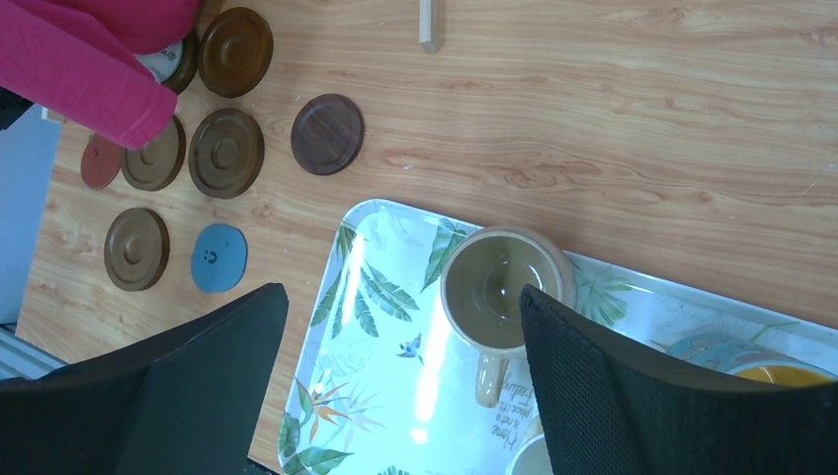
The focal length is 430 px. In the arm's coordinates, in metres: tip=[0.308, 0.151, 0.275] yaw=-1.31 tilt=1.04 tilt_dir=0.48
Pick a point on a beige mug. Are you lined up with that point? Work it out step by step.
Beige mug: pixel (507, 257)
Spot straight below the gripper: (499, 290)
Offset right in the picture ≈ 0.010 m
Offset up in the picture ≈ 0.025 m
Picture right, in the arm's axes = (cos(yaw), sin(yaw)) = (cos(-1.31), sin(-1.31)) = (0.258, -0.966)
Picture up, in the arm's axes = (-sin(yaw), cos(yaw)) = (0.966, 0.258)
Move = offset right * picture right + offset up * picture up = 0.010 * (0.258, -0.966) + 0.025 * (0.966, 0.258) = (0.027, -0.003) m
Goal = tip + move = (0.308, 0.151) + (0.027, -0.003) = (0.335, 0.148) m
Distance to move = sqrt(0.027^2 + (-0.003)^2) = 0.027 m
Lined up (within 0.02 m)? 0.027 >= 0.02, so no
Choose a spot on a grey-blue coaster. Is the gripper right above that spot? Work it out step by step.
Grey-blue coaster: pixel (219, 252)
Spot straight below the gripper: (499, 290)
Offset right in the picture ≈ -0.341 m
Offset up in the picture ≈ 0.045 m
Picture right, in the arm's axes = (cos(yaw), sin(yaw)) = (cos(-1.31), sin(-1.31)) = (0.258, -0.966)
Picture up, in the arm's axes = (-sin(yaw), cos(yaw)) = (0.966, 0.258)
Move = offset right * picture right + offset up * picture up = -0.341 * (0.258, -0.966) + 0.045 * (0.966, 0.258) = (-0.045, 0.341) m
Goal = tip + move = (0.308, 0.151) + (-0.045, 0.341) = (0.263, 0.492) m
Distance to move = sqrt((-0.045)^2 + 0.341^2) = 0.344 m
Lined up (within 0.02 m)? 0.344 >= 0.02, so no
